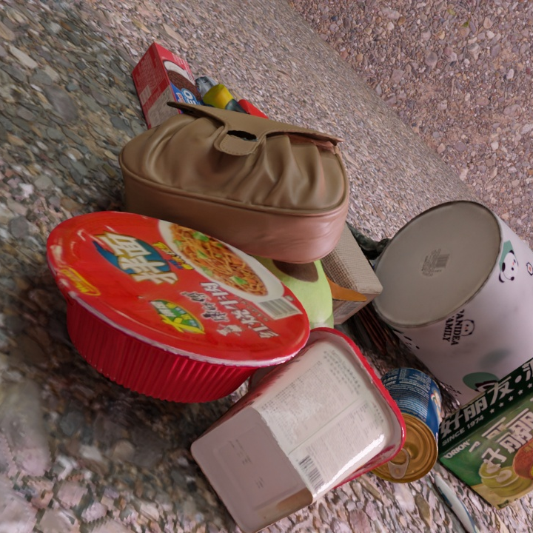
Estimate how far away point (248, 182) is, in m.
0.567
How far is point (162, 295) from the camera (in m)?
0.458
